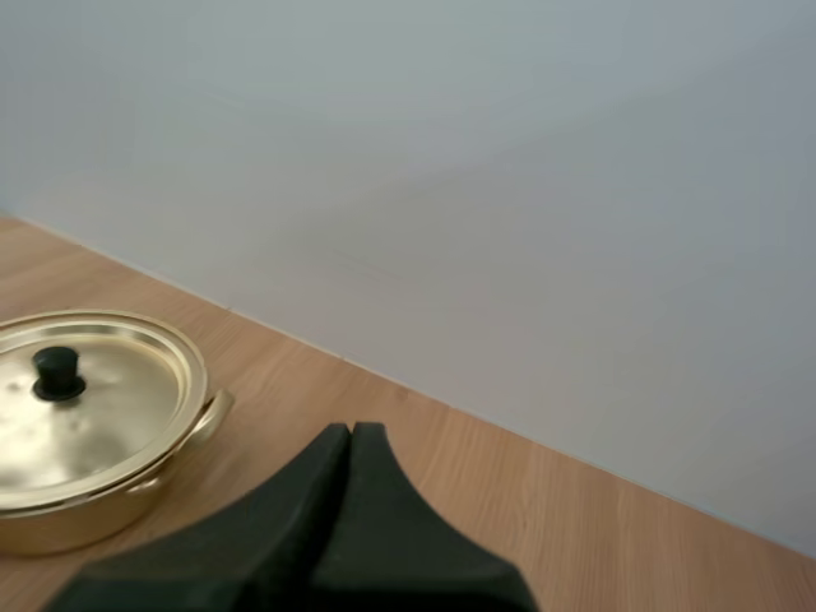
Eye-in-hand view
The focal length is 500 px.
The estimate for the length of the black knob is 3 cm.
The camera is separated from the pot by 27 cm.
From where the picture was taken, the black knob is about 29 cm away.
